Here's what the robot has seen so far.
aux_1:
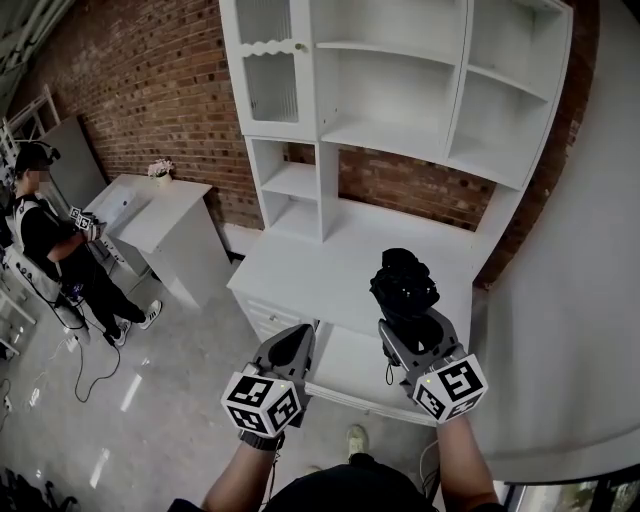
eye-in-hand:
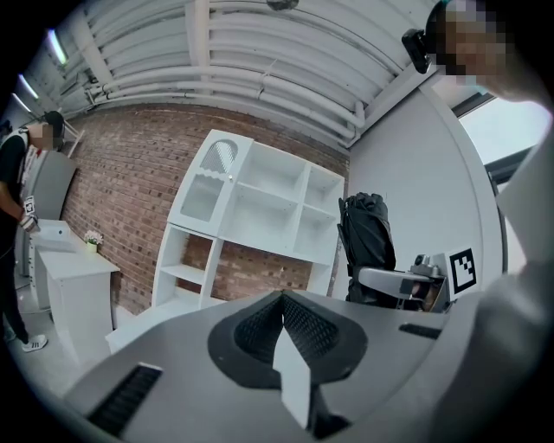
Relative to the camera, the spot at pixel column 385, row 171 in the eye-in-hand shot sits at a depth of 84.3 cm.
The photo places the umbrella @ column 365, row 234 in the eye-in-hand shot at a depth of 16.0 cm.
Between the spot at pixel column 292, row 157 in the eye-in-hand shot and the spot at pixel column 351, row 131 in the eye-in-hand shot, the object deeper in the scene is the spot at pixel column 351, row 131 in the eye-in-hand shot.
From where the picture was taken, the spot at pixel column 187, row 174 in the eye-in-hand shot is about 62.1 cm away.
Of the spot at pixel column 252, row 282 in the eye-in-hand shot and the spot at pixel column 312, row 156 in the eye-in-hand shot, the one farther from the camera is the spot at pixel column 312, row 156 in the eye-in-hand shot.
